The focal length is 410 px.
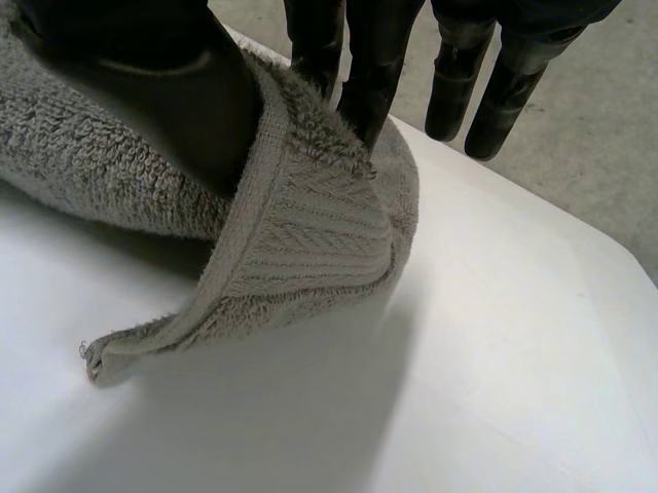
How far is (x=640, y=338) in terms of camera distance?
1.106 feet

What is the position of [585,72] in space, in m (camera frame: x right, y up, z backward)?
(0.362, 0.238, -0.559)

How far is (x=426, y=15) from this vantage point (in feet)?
1.983

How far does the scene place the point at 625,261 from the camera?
539mm

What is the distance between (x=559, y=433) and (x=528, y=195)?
48.8cm

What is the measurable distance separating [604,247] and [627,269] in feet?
0.160

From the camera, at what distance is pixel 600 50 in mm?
544

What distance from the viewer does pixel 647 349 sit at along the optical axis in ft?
1.068

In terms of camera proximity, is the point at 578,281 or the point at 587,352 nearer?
the point at 587,352

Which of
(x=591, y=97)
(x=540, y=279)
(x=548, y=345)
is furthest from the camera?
(x=591, y=97)

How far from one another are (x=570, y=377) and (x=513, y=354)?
0.137ft

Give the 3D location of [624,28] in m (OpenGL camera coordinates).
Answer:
(0.392, 0.282, -0.527)

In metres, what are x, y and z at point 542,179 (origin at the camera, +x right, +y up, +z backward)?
(0.339, 0.100, -0.630)

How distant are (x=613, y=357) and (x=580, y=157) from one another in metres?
0.418

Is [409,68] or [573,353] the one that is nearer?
[573,353]

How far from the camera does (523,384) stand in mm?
212

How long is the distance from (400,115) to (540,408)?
0.555m

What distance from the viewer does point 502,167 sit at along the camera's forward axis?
2.115ft

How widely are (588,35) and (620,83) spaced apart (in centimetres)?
7.9

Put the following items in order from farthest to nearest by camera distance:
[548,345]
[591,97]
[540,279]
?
[591,97]
[540,279]
[548,345]

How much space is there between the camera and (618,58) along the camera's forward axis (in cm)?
54.0

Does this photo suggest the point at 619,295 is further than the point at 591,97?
No

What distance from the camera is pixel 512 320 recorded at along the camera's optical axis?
25.6cm
